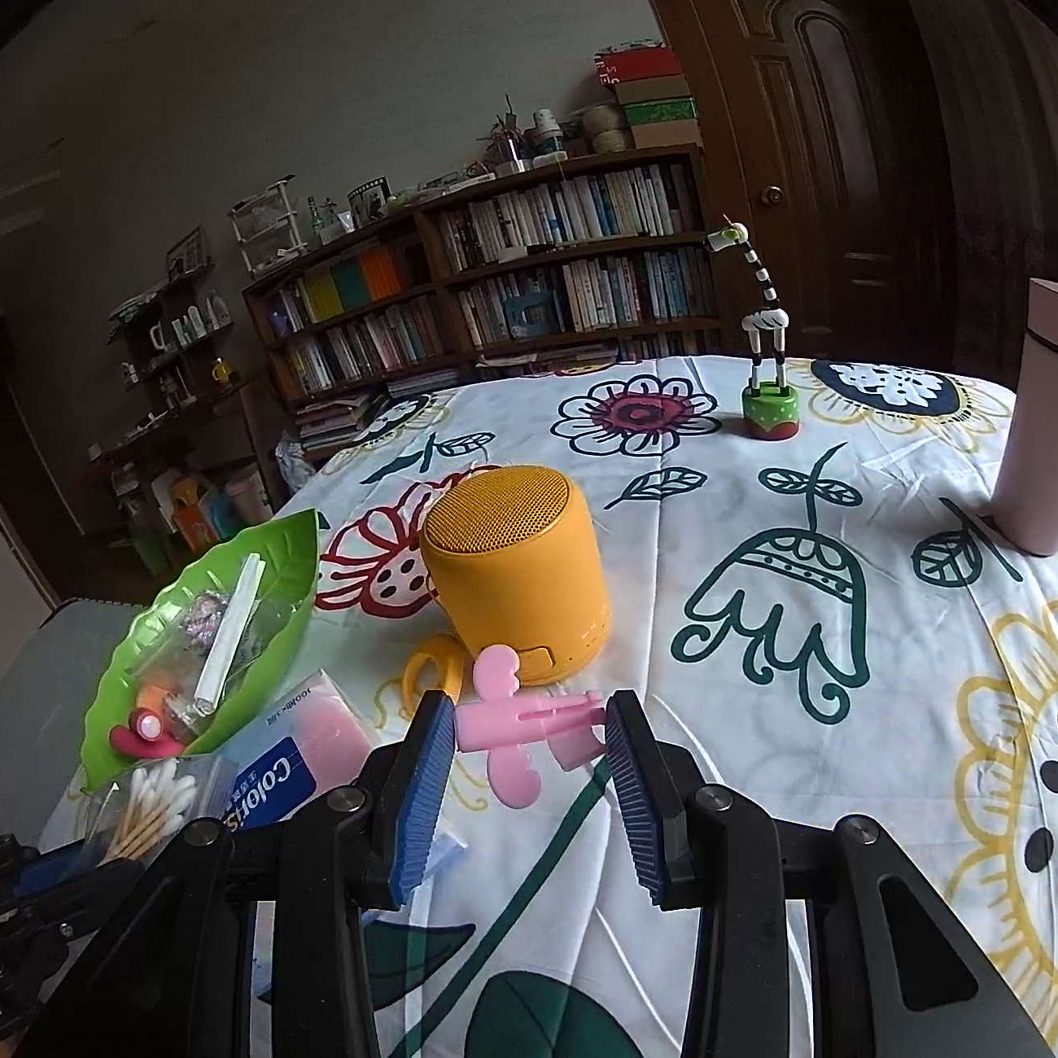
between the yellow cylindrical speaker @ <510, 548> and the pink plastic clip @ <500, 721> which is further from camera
the yellow cylindrical speaker
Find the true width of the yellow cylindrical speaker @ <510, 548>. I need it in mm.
66 mm
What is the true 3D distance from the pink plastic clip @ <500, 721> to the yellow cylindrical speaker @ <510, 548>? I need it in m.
0.069 m
